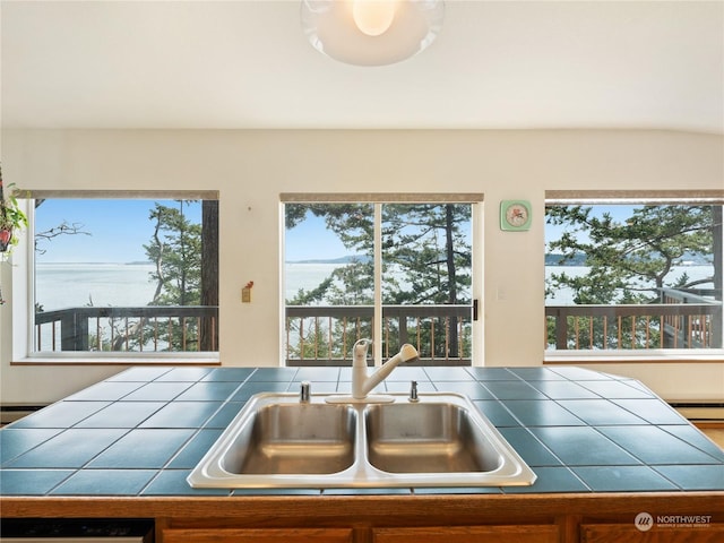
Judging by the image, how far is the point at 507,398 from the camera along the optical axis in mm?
1432

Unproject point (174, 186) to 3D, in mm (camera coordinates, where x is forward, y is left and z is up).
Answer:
(3326, 1600, 730)

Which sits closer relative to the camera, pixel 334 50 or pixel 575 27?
pixel 334 50

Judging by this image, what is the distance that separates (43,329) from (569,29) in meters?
4.59

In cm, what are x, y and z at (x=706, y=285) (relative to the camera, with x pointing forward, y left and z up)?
(354, -313, -13)

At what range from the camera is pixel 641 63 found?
2.32 meters

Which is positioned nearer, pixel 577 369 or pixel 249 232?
pixel 577 369

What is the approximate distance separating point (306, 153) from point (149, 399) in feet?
7.98

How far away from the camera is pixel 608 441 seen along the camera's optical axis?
3.57 feet

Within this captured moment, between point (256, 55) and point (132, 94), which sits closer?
point (256, 55)

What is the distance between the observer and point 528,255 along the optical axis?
3365mm

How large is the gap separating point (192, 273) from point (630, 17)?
3.50 m

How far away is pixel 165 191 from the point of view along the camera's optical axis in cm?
334

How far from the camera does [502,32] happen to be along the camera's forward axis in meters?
2.08

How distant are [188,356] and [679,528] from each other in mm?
3470

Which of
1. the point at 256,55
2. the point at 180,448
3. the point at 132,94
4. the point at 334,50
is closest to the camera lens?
the point at 180,448

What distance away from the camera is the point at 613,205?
11.3 ft

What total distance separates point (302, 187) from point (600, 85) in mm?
2271

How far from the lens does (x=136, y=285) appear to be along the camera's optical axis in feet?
11.6

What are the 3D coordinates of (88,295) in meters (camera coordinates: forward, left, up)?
(3.52, 2.47, -0.22)

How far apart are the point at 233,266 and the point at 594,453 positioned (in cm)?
294

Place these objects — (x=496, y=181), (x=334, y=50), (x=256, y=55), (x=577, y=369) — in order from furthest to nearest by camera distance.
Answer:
1. (x=496, y=181)
2. (x=256, y=55)
3. (x=577, y=369)
4. (x=334, y=50)

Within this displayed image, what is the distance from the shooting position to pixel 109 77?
251cm
